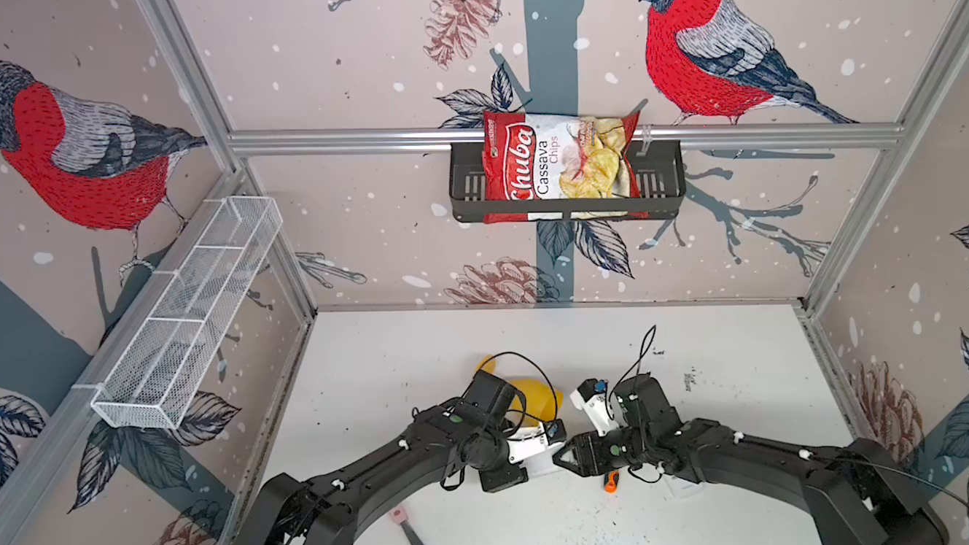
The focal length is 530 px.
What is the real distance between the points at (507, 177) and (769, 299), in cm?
75.3
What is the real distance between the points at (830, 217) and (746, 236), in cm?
16.3
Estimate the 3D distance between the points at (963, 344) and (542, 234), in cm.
76.6
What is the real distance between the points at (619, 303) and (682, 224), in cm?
24.2
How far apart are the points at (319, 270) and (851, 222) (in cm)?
114.7
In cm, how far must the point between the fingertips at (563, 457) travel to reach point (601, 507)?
11.6
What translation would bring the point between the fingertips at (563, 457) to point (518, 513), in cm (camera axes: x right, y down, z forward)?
-7.7, 10.0, 1.5
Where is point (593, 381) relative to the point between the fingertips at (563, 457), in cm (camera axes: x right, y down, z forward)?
4.4, -13.1, -4.6
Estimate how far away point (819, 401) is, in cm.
107.2
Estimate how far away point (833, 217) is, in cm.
109.6
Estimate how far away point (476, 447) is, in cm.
67.0
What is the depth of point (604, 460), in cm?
81.2
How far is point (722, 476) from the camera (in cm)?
63.5
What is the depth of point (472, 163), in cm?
93.4
